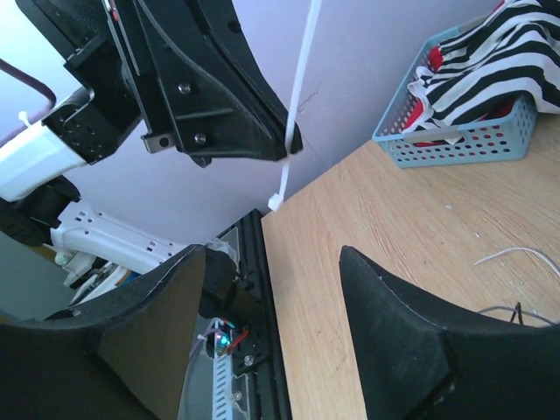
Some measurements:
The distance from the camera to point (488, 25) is 515 millimeters.
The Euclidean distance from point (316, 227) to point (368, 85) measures 333 millimeters.
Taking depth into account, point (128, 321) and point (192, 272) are 51 millimeters apart.
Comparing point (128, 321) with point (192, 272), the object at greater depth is point (192, 272).
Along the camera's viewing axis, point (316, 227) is 648 millimeters out.
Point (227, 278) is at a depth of 526 millimeters.
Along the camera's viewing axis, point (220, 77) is 166 millimeters out.
